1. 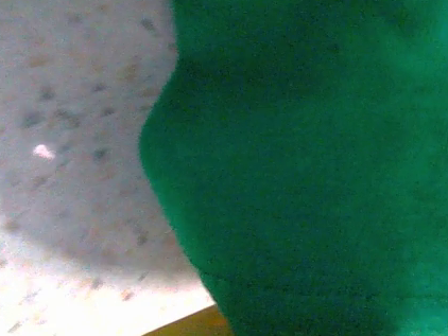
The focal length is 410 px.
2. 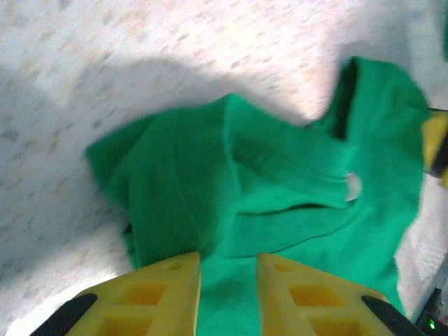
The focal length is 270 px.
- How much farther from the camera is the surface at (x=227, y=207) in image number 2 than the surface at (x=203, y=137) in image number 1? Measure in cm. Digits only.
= 2.1
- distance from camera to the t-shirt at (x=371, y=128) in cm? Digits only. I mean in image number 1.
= 7.8
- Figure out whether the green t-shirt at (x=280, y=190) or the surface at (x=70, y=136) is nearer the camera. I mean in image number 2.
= surface at (x=70, y=136)
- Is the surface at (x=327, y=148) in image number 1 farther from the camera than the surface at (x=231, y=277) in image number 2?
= no
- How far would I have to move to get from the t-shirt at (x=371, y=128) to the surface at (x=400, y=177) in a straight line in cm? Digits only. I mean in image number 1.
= 1.3
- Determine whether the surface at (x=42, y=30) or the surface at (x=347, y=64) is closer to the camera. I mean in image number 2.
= surface at (x=42, y=30)
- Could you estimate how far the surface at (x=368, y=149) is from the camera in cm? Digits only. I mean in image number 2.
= 20.8
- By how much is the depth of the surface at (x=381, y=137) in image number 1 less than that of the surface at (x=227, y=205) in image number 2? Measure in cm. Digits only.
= 2.0
